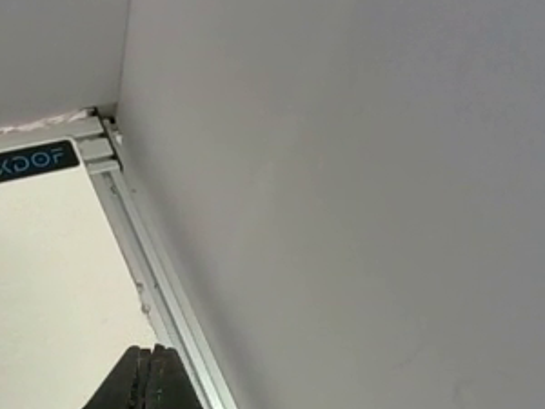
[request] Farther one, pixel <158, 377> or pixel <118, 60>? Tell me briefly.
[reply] Pixel <118, 60>, it's more distant.
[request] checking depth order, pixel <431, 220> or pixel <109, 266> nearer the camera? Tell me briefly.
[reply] Pixel <431, 220> is nearer the lens.
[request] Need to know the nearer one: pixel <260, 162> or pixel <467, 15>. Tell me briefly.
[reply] Pixel <467, 15> is in front.
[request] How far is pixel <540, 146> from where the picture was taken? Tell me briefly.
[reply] About 28.4 centimetres.
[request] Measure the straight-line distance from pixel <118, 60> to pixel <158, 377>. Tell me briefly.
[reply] approx 59.1 centimetres
